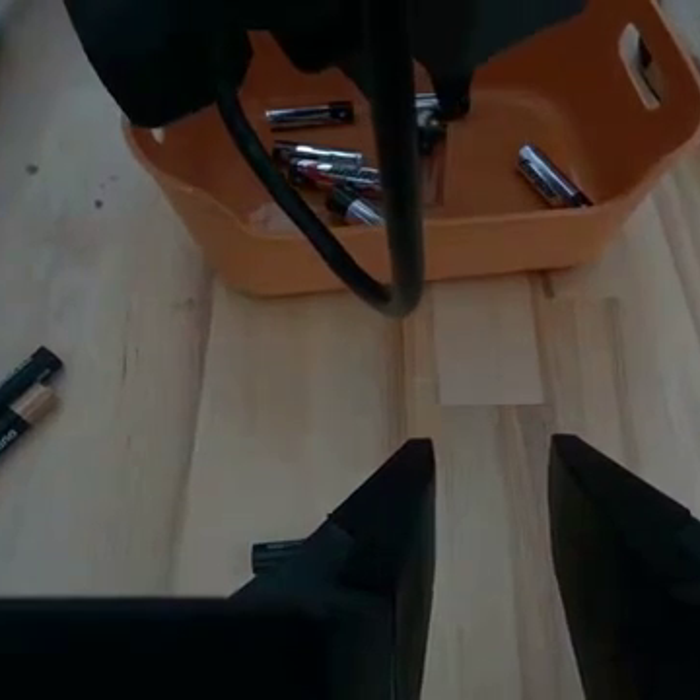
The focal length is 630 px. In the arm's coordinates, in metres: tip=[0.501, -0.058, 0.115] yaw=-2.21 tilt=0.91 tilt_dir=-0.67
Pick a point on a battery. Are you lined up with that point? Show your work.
Battery: pixel (555, 185)
Where the gripper would land if lowered vertically: (430, 597)
Error right in the image ≈ 0.058 m
Error up in the image ≈ 0.177 m
Image right, in the arm's axes = (cos(yaw), sin(yaw)) = (cos(-2.21), sin(-2.21)) = (-0.597, -0.803)
Image up, in the arm's axes = (-sin(yaw), cos(yaw)) = (0.803, -0.597)
Move = error right * image right + error up * image up = 0.058 * (-0.597, -0.803) + 0.177 * (0.803, -0.597) = (0.108, -0.152) m
New position = tip + move = (0.501, -0.058) + (0.108, -0.152) = (0.609, -0.210) m
Length of the move = sqrt(0.108^2 + (-0.152)^2) = 0.186 m
Lined up (within 0.02 m)? 0.186 >= 0.02, so no
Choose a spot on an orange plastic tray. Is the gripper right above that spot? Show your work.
Orange plastic tray: pixel (555, 94)
Where the gripper would land if lowered vertically: (430, 597)
Error right in the image ≈ 0.066 m
Error up in the image ≈ 0.241 m
Image right, in the arm's axes = (cos(yaw), sin(yaw)) = (cos(-2.21), sin(-2.21)) = (-0.597, -0.803)
Image up, in the arm's axes = (-sin(yaw), cos(yaw)) = (0.803, -0.597)
Move = error right * image right + error up * image up = 0.066 * (-0.597, -0.803) + 0.241 * (0.803, -0.597) = (0.154, -0.197) m
New position = tip + move = (0.501, -0.058) + (0.154, -0.197) = (0.655, -0.255) m
Length of the move = sqrt(0.154^2 + (-0.197)^2) = 0.250 m
Lined up (within 0.02 m)? 0.250 >= 0.02, so no
